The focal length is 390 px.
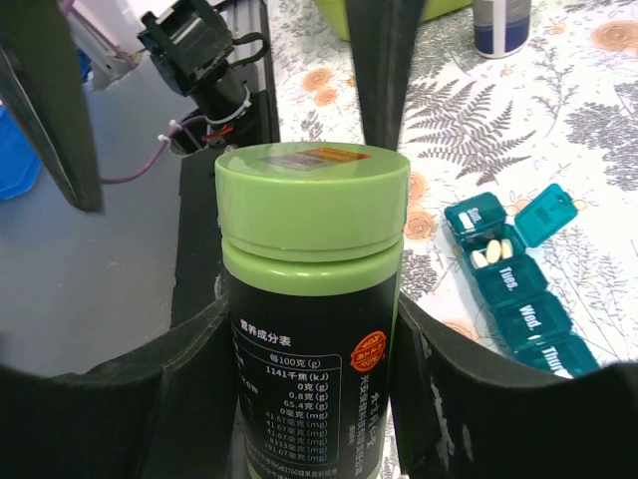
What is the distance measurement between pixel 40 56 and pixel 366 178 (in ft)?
0.291

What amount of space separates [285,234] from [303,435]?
0.059 m

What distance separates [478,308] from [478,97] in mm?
212

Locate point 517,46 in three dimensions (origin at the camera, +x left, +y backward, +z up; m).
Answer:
(-0.192, -0.375, 0.191)

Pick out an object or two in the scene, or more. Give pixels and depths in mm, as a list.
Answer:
- light green cap (312,201): 79 mm
- teal-blue pill organiser (518,284): 253 mm
- dark pill bottle (312,329): 92 mm

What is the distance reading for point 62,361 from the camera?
40.5 centimetres

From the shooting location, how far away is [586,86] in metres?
0.335

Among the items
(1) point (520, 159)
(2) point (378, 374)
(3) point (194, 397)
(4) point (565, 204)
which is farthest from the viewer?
(1) point (520, 159)

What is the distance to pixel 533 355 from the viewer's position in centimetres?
23.0

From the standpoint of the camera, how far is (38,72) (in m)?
0.096

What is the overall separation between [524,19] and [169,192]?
416 millimetres

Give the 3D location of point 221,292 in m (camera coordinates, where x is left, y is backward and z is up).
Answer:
(0.092, -0.368, -0.046)

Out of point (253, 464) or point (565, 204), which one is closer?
point (253, 464)

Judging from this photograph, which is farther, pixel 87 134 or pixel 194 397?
pixel 87 134

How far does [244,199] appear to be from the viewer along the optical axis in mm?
84

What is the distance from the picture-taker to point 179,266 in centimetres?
40.7

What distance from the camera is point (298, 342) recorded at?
94mm

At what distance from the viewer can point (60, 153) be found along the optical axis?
0.336 ft
